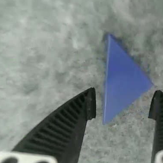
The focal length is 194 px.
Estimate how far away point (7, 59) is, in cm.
14.5
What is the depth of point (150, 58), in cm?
14.4
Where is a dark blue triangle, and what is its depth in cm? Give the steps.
Location: (121, 77)
Edge pixels: (105, 78), (151, 80)
Span in pixels = √((151 − 105)² + (80 − 78)²) = 46 px
Physical span ≈ 3.4 cm
Distance from the camera = focal length × physical span ÷ span in pixels = 194 × 3.4 ÷ 46 = 14.3 cm
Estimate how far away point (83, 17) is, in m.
0.137
